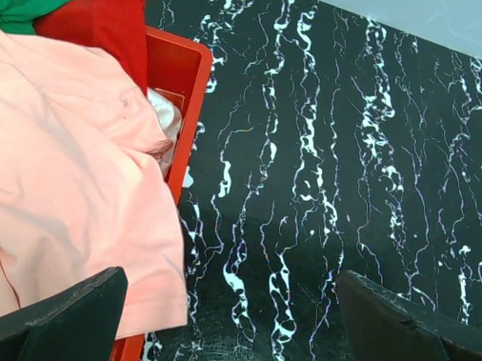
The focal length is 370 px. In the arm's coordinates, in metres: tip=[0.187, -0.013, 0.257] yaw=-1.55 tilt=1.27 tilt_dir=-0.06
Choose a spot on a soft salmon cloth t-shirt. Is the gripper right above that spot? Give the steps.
Soft salmon cloth t-shirt: pixel (45, 181)
Spot straight below the gripper: (171, 343)
Offset right in the image ≈ -0.114 m
Offset up in the image ≈ 0.101 m
Image right, in the arm's axes = (cos(yaw), sin(yaw)) = (cos(-1.55), sin(-1.55)) = (0.021, -1.000)
Image up, in the arm's axes = (-sin(yaw), cos(yaw)) = (1.000, 0.021)
Move = offset right · image right + offset up · image up = -0.114 · (0.021, -1.000) + 0.101 · (1.000, 0.021) = (0.099, 0.116) m
Goal = tip + move = (0.187, -0.013) + (0.099, 0.116) = (0.286, 0.103) m
Distance to move = √(0.099² + 0.116²) = 0.153 m
Lined up (within 0.02 m)? 0.153 ≥ 0.02, so no
